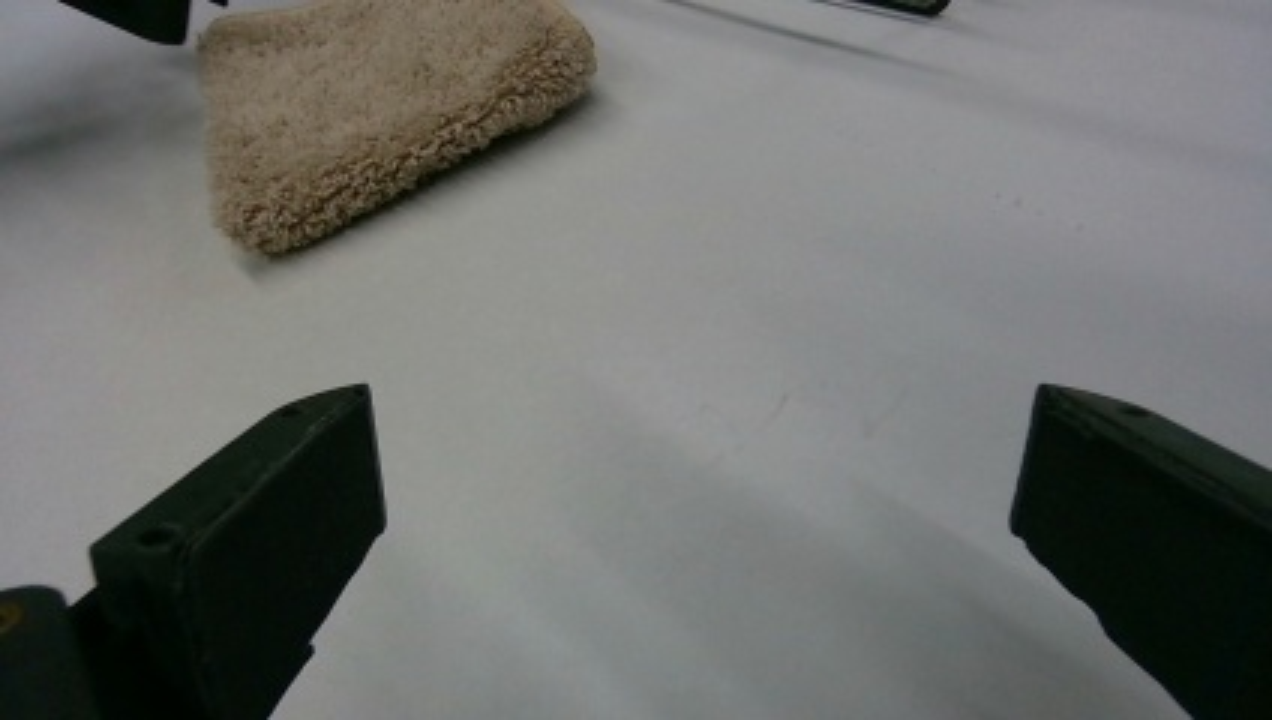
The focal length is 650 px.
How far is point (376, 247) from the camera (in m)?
0.20
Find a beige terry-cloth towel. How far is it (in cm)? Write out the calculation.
Pixel: (358, 88)
Opposite edges: (208, 141), (585, 82)
Size in the image = √((585 - 208)² + (141 - 82)²) = 382 px
Physical size ≈ 12.9 cm
Depth = focal length × physical size / size in the image = 650 × 12.9 / 382 = 22.0 cm
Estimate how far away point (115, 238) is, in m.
0.23
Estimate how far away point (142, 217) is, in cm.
23.4
